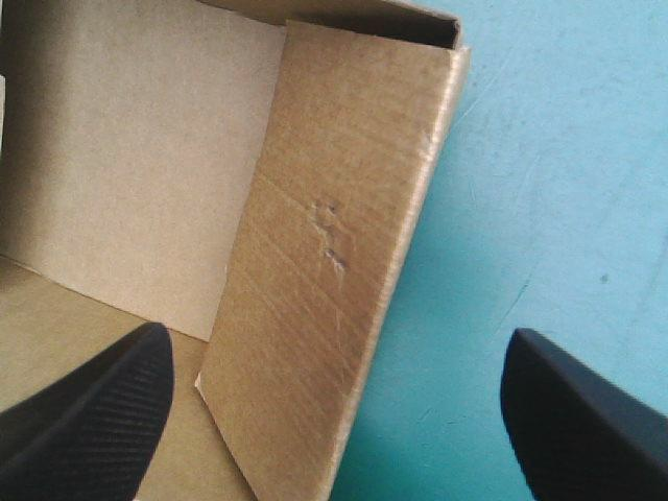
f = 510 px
- I need the approach-axis distance from the fingertips to the box at (216, 169). Report lengths in cm. Just the number.
= 18.3
- am I lined up on the box at (216, 169) to within 3 centimetres
Answer yes or no.
= No
